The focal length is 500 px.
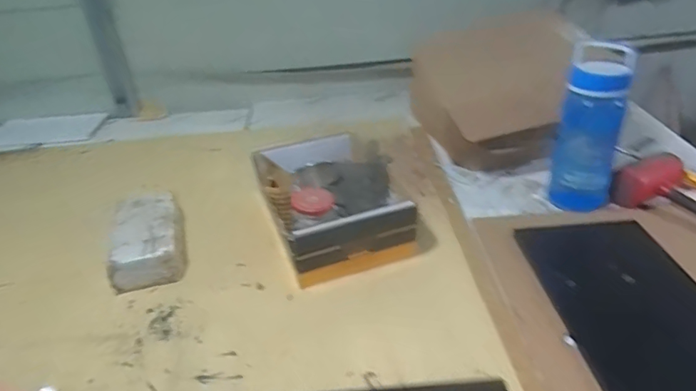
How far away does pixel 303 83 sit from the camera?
1505 millimetres

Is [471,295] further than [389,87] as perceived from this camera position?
No

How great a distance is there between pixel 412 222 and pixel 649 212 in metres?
0.466

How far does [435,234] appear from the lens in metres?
0.852

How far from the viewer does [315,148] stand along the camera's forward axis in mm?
1035

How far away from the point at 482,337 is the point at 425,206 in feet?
0.983

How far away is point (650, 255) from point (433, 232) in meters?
0.334

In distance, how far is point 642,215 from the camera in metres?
0.914

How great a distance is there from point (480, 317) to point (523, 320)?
0.198ft

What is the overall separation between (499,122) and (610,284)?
56.3cm

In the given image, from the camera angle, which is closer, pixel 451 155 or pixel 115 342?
pixel 115 342

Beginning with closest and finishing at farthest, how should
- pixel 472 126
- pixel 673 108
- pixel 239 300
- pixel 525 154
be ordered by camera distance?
1. pixel 239 300
2. pixel 525 154
3. pixel 472 126
4. pixel 673 108

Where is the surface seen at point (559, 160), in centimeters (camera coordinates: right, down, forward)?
(37.7, -6.3, 90.4)

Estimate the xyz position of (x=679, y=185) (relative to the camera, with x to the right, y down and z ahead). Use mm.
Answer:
(650, -18, 997)

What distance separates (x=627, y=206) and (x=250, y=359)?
73.0cm

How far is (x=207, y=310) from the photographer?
76.1cm

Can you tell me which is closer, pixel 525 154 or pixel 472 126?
pixel 525 154

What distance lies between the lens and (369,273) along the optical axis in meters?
0.792

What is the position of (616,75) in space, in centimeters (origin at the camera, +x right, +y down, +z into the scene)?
(44.4, -19.9, 84.4)

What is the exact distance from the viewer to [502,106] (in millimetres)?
1207

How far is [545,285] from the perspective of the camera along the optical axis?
2.498ft

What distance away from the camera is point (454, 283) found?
0.767 meters

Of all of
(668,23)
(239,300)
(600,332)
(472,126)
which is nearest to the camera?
(600,332)
